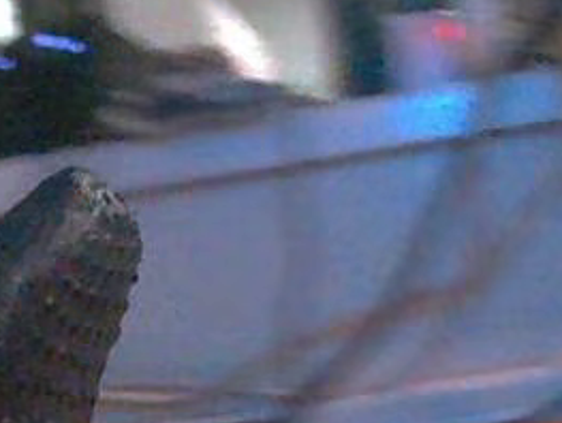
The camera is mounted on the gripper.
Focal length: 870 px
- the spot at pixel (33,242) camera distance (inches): 3.2
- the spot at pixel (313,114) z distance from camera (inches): 22.5
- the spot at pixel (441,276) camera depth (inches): 23.1
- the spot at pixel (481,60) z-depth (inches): 22.5
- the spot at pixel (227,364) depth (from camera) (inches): 23.7
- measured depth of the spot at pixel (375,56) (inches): 25.0
